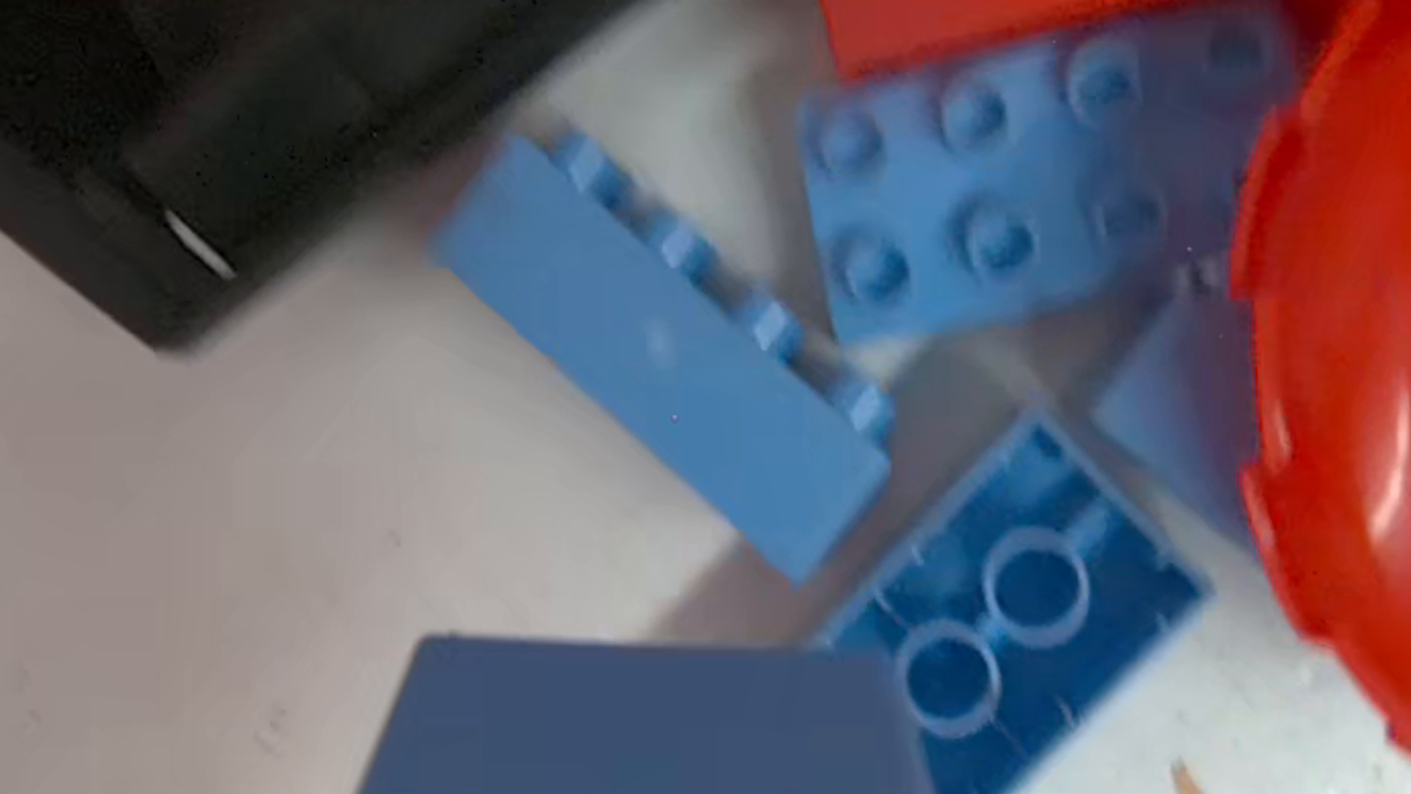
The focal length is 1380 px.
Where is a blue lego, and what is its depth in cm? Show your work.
Location: (1029, 172)
Endpoints: (1029, 44), (1090, 294)
Size in the image = sqrt((1090 - 1029)^2 + (294 - 44)^2) = 257 px
True size: about 3.2 cm
Depth = focal length * true size / size in the image = 1380 * 3.2 / 257 = 17.2 cm
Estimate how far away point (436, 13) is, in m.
0.176
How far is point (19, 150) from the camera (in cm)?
16.8
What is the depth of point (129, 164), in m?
0.177
